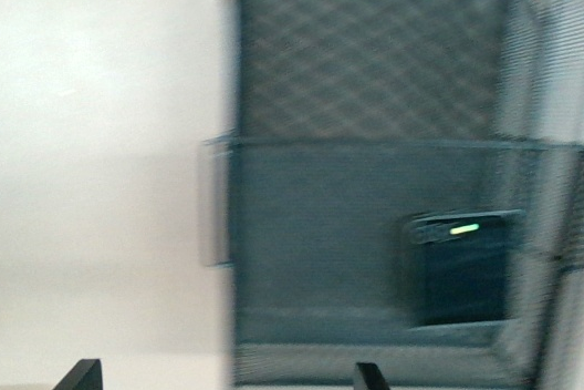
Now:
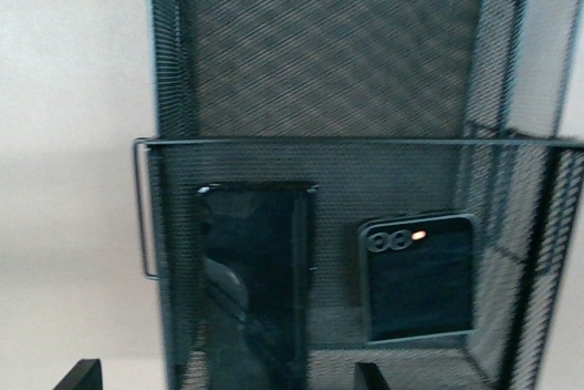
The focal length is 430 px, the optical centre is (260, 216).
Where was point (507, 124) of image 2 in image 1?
[533, 134]
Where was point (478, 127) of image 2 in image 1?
[505, 138]
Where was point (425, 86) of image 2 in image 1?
[456, 100]
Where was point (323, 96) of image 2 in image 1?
[363, 109]
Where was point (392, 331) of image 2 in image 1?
[432, 318]
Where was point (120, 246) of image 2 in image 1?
[171, 244]
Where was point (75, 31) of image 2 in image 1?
[141, 48]
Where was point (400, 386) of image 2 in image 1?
[436, 374]
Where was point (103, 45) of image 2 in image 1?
[165, 61]
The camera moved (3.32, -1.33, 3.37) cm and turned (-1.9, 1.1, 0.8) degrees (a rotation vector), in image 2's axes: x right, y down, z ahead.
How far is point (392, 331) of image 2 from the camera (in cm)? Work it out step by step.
In image 1: (432, 318)
Lens distortion: small
With the camera's turn undone = (432, 318) rotated by (1.9, -1.1, -0.8) degrees = (423, 300)
Disparity in x = 423 - 392 = 31 px
Pixels from centre = 423 - 260 = 163 px
Depth = (focal length * move right - pixels from centre * move ahead) / disparity = (430 * 3.32 - 163 * 3.37) / 31 = (1427.6 - 549.31) / 31 = 878.29 / 31 = 28.3 cm
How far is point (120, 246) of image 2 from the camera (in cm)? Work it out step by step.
In image 1: (171, 244)
Lens distortion: small
With the camera's turn undone = (171, 244) rotated by (1.9, -1.1, -0.8) degrees = (163, 231)
Disparity in x = 163 - 120 = 43 px
Pixels from centre = 163 - 260 = -97 px
Depth = (focal length * move right - pixels from centre * move ahead) / disparity = (430 * 3.32 - (-97) * 3.37) / 43 = (1427.6 - (-326.89)) / 43 = 1754.49 / 43 = 40.8 cm
